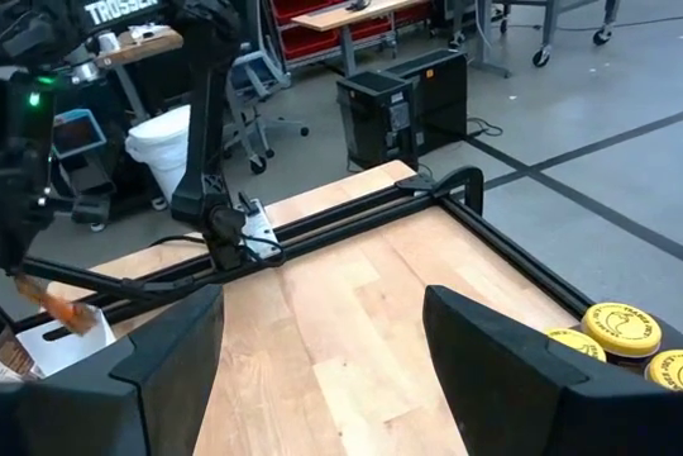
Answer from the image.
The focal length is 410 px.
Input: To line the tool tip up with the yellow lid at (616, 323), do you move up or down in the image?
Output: down
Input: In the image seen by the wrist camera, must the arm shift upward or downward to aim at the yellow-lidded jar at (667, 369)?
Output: down
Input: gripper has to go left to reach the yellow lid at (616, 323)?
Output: no
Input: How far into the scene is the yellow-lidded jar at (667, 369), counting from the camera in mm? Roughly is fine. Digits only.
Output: 292
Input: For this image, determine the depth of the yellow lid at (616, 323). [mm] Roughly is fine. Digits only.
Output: 330
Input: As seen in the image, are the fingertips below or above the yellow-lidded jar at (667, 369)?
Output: above
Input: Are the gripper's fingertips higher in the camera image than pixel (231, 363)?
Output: yes
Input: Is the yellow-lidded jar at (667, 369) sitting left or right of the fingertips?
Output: right
